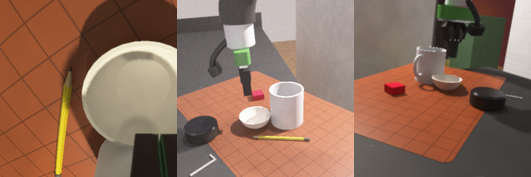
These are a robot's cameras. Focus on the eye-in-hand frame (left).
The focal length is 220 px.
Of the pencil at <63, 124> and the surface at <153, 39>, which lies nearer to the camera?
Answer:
the surface at <153, 39>
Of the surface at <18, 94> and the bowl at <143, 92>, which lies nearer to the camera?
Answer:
the bowl at <143, 92>
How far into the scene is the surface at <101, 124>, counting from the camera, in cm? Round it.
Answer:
roughly 17cm
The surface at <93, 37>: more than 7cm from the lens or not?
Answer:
yes
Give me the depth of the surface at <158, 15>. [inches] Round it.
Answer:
roughly 6in
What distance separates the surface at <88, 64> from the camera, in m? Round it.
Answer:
roughly 0.17m
